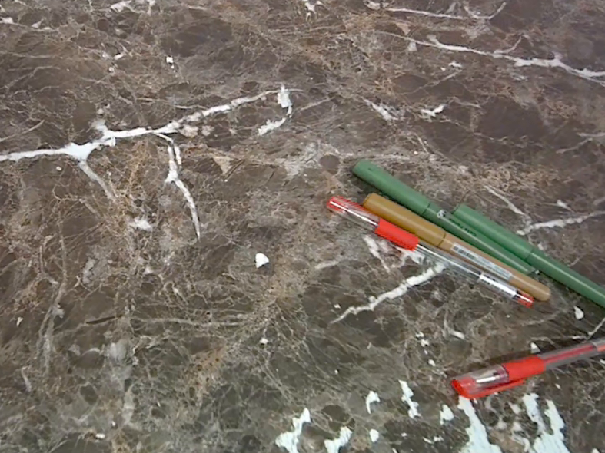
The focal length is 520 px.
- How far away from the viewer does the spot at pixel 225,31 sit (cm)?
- 44.2 centimeters
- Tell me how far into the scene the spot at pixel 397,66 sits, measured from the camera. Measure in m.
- 0.499 meters
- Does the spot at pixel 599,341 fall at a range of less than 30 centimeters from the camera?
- no
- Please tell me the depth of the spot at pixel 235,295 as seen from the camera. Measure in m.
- 0.330 meters
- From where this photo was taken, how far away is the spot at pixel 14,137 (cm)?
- 31.6 centimeters
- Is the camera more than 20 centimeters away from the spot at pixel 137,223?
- yes
